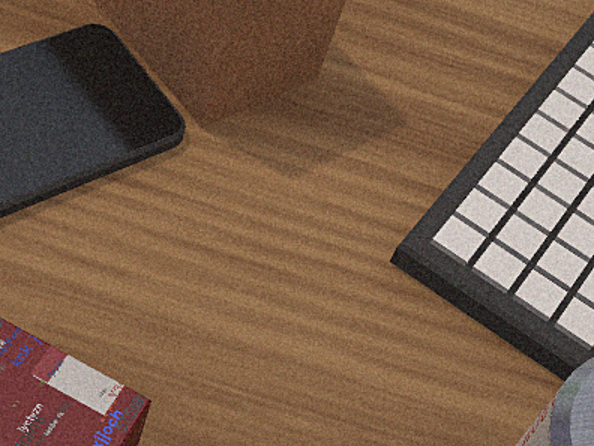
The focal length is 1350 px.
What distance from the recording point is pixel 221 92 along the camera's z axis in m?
0.545

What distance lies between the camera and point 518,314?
1.706ft

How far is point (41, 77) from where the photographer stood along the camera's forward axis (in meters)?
0.542

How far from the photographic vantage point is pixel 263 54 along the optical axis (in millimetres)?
544

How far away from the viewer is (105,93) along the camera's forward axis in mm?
545

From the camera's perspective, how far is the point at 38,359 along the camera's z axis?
439 mm

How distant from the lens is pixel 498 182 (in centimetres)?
55.5
